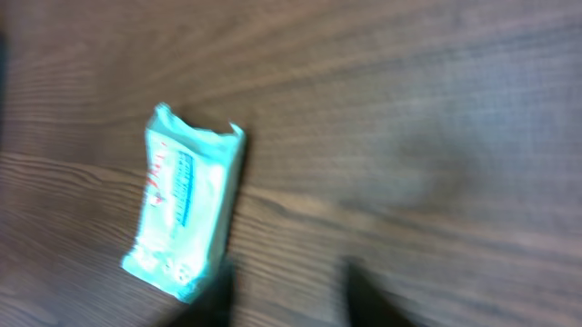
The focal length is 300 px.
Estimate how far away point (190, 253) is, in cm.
19.1
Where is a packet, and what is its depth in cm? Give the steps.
Pixel: (173, 259)
Endpoints: (166, 292), (196, 128)
Apparent span = sqrt((196 - 166)^2 + (292 - 128)^2) = 167 px
True span ≈ 11.6 cm
Depth = focal length * true span / apparent span = 300 * 11.6 / 167 = 20.8 cm
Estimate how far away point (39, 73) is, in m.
0.338
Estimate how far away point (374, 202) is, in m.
0.168
